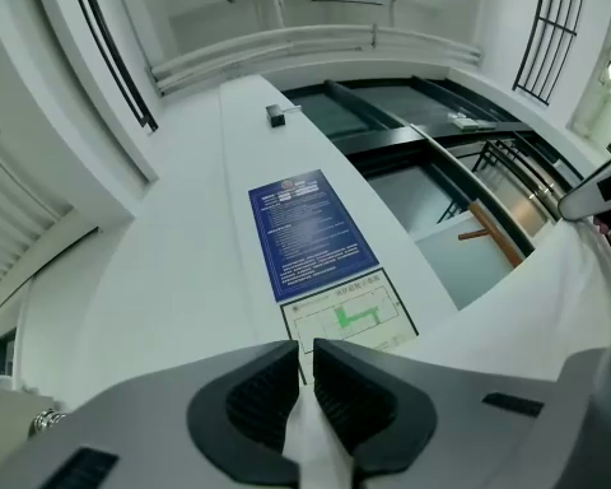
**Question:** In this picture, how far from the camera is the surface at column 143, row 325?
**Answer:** 48.8 cm

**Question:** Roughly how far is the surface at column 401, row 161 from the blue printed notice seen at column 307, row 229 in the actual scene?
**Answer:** 123.5 cm

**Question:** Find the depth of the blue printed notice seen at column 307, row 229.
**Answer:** 60.1 cm

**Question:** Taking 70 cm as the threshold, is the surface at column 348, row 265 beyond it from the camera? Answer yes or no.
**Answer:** No

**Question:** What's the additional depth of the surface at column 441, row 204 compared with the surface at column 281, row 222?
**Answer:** 53.5 cm

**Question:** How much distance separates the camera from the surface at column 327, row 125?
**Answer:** 192.5 cm

